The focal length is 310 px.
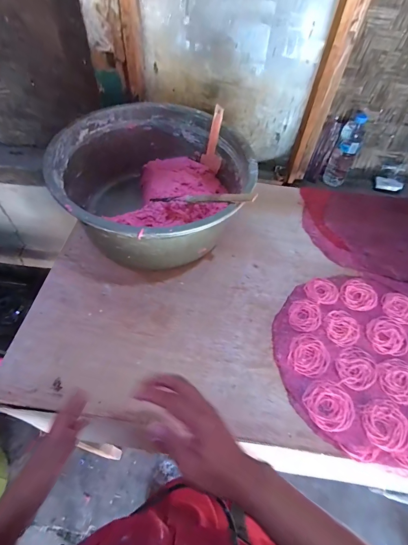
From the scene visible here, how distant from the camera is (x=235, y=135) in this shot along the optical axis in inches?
27.55

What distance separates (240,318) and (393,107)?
0.765 m

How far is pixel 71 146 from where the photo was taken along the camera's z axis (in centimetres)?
69.2

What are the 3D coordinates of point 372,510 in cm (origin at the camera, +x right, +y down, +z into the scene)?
(65.7, 93.0, 121.4)

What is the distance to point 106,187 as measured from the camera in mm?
796

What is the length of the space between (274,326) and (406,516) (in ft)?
3.913

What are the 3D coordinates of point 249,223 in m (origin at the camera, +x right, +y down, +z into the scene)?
(0.112, -0.120, 0.769)

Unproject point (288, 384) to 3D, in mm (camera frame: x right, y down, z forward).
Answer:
(151, 200, 554)

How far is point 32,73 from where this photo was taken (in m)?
0.879

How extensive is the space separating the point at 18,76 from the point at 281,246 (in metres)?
0.895

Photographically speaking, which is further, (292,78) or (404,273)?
(292,78)

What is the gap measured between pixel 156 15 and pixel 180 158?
1.039ft

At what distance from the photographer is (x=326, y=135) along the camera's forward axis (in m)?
0.945

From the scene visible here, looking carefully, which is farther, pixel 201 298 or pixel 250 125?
pixel 250 125

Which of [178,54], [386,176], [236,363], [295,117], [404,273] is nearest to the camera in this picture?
[236,363]

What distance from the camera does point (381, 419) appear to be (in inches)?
20.48

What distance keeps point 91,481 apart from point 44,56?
1485 millimetres

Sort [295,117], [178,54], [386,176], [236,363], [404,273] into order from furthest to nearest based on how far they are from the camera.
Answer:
[386,176]
[295,117]
[178,54]
[404,273]
[236,363]

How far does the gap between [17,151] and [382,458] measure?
1.344 metres

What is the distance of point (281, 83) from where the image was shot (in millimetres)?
808

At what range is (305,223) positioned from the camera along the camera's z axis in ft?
2.594

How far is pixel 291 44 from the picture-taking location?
0.735m

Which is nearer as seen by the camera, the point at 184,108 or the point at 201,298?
the point at 201,298
